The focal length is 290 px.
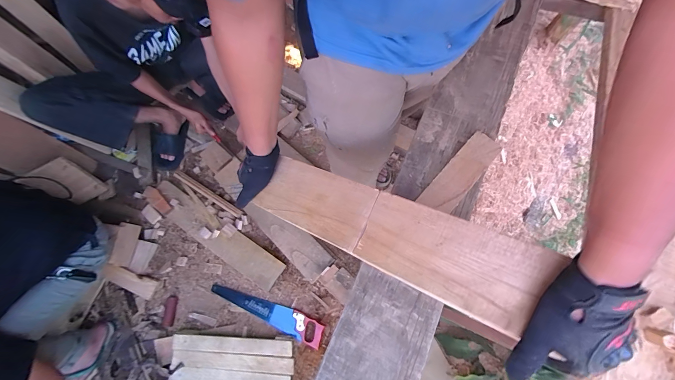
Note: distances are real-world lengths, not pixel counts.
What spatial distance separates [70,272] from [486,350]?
1.395 m

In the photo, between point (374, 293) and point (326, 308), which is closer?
point (374, 293)

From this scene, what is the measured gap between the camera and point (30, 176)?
1095 mm

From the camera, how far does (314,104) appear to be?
567mm

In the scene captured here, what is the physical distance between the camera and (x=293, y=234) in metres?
1.096

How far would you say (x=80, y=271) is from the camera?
3.047 ft

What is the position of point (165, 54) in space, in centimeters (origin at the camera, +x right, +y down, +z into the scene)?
(-63.9, -50.3, 108.6)

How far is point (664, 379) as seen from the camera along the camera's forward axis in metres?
0.476

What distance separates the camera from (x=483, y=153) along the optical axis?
0.572m

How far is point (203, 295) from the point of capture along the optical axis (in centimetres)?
115.8

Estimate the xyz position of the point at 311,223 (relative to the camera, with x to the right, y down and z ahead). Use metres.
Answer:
(-0.048, 0.061, 0.534)

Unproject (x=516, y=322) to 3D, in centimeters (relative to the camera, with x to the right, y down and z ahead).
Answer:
(22.0, 16.3, 35.9)

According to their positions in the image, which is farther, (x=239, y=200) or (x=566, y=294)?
(x=239, y=200)

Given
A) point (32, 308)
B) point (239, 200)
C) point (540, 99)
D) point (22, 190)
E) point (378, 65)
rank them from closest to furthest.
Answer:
point (378, 65) → point (239, 200) → point (32, 308) → point (22, 190) → point (540, 99)

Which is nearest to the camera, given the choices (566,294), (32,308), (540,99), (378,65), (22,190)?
(566,294)

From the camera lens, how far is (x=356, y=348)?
493mm

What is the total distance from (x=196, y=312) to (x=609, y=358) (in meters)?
1.222

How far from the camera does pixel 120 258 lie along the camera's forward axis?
3.716ft

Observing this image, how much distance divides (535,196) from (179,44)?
1855 millimetres

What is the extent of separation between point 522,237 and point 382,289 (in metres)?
1.399

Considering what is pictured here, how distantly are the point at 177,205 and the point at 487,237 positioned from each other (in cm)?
118.1

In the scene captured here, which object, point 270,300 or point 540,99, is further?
point 540,99

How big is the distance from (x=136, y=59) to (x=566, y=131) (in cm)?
218.4
